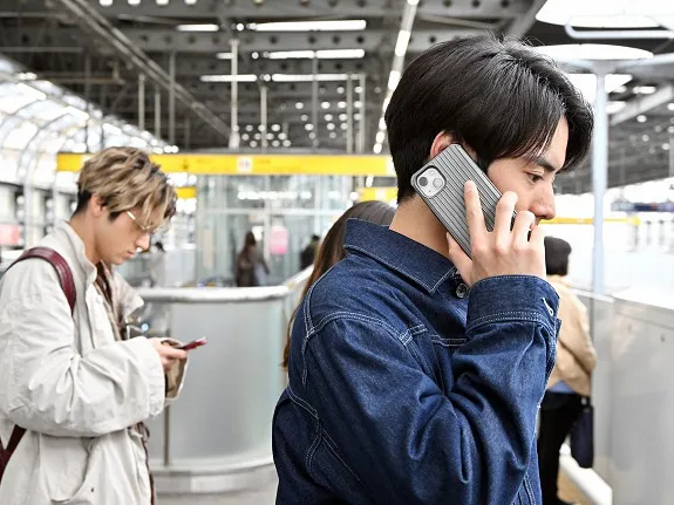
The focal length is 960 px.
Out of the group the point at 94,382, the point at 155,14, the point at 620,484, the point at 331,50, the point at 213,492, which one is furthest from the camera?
the point at 331,50

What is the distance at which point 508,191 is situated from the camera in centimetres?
115

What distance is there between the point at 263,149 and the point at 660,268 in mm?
6791

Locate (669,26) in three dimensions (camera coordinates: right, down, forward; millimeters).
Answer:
(1919, -1304, 5547)

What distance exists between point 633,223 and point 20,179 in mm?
14948

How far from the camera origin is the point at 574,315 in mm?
4768

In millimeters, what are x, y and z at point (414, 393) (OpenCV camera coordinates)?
(84, 153, 1039)

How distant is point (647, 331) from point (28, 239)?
858 inches

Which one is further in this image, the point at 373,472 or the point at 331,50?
the point at 331,50

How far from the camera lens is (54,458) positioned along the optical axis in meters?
2.08

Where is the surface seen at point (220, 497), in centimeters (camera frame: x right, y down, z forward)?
(-74, 157, 612)

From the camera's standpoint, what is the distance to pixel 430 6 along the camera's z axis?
1311 cm

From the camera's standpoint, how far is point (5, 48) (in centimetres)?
1514

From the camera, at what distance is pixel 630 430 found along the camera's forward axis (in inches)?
189

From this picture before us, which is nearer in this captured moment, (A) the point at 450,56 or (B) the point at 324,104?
(A) the point at 450,56

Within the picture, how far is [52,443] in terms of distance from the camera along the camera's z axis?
6.87ft

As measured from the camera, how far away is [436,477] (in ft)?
3.34

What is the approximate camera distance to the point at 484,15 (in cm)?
1276

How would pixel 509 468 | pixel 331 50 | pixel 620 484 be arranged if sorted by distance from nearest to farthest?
pixel 509 468, pixel 620 484, pixel 331 50

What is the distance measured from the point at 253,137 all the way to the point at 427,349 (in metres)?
32.5

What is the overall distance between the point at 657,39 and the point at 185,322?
13.4ft

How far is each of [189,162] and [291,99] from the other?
12.7 metres

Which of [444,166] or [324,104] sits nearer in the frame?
[444,166]
